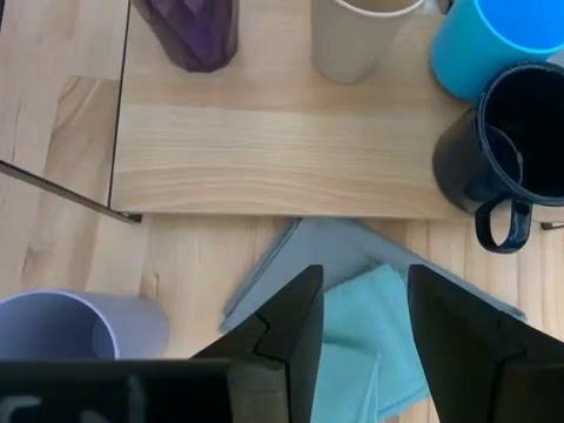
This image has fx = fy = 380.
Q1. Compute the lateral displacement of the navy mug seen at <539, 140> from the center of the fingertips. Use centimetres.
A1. right 15.6

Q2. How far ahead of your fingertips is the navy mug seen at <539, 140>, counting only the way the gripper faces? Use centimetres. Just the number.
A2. 21.6

